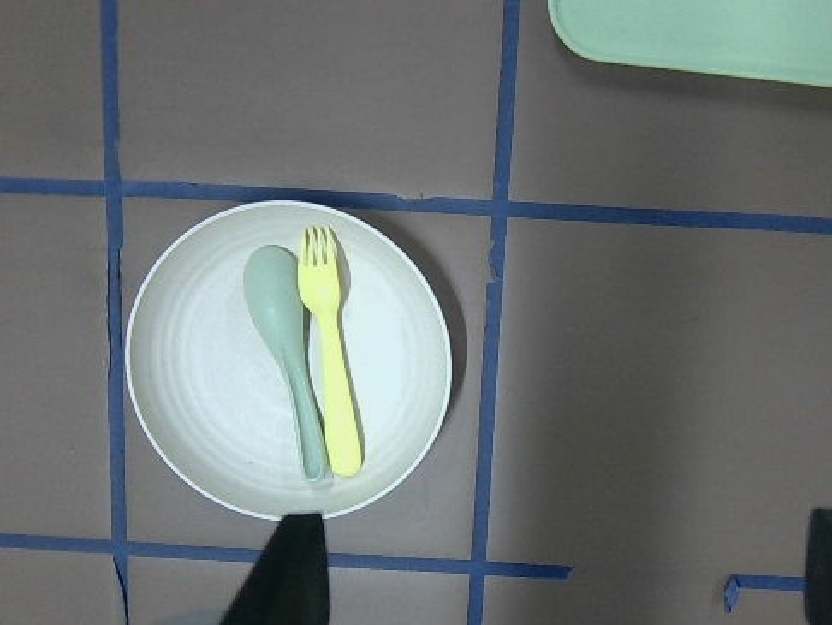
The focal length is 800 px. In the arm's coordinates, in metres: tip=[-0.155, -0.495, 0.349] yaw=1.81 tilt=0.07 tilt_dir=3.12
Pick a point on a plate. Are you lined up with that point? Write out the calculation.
Plate: at (206, 384)
Going straight down, the gripper lands at: (528, 323)
Offset right in the picture ~ -0.206 m
Offset up in the picture ~ -0.036 m
Picture right, in the arm's axes = (cos(yaw), sin(yaw)) = (cos(1.81), sin(1.81)) = (-0.237, 0.972)
Picture up, in the arm's axes = (-sin(yaw), cos(yaw)) = (-0.972, -0.237)
Move = offset right * picture right + offset up * picture up = -0.206 * (-0.237, 0.972) + (-0.036) * (-0.972, -0.237) = (0.084, -0.192) m
Target = tip + move = (-0.155, -0.495) + (0.084, -0.192) = (-0.071, -0.687) m
Length of the move = sqrt(0.084**2 + (-0.192)**2) = 0.210 m
Lined up (within 0.02 m)? 0.210 >= 0.02, so no
